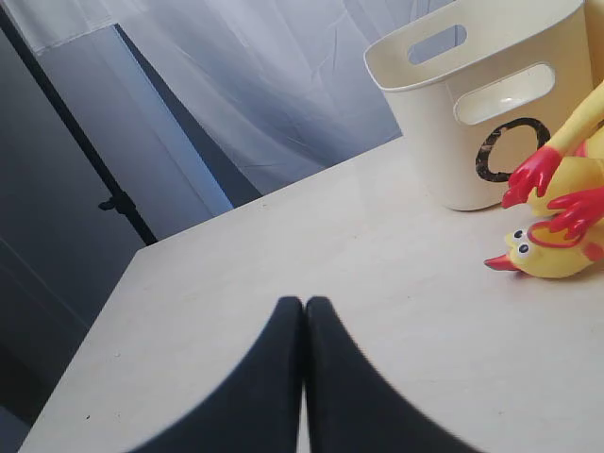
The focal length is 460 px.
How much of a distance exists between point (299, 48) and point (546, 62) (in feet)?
1.592

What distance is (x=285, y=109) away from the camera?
875 mm

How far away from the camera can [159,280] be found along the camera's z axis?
64.6 centimetres

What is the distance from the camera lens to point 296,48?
785 millimetres

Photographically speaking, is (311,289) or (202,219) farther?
(202,219)

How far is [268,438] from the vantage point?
2.39 inches

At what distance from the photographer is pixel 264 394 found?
74mm

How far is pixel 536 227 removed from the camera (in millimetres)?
318

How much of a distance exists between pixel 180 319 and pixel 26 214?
788 millimetres

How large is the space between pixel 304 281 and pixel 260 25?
19.04 inches

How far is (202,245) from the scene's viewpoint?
26.65 inches

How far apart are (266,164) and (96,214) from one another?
0.431 meters

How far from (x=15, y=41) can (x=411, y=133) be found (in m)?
0.671

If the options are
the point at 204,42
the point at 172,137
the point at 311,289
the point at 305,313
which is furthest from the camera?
the point at 172,137

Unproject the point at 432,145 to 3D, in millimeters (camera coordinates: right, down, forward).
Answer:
(119, -53, 419)

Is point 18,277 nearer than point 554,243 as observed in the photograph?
No

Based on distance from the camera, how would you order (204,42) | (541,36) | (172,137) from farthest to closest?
(172,137) > (204,42) > (541,36)

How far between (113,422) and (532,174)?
0.421 m

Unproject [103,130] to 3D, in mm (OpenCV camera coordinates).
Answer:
(-429, -162, 1018)

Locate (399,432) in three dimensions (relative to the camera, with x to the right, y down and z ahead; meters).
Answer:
(0.013, 0.031, 0.063)

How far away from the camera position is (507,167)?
417 mm

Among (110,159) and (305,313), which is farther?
(110,159)

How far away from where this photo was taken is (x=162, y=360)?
1.599 ft
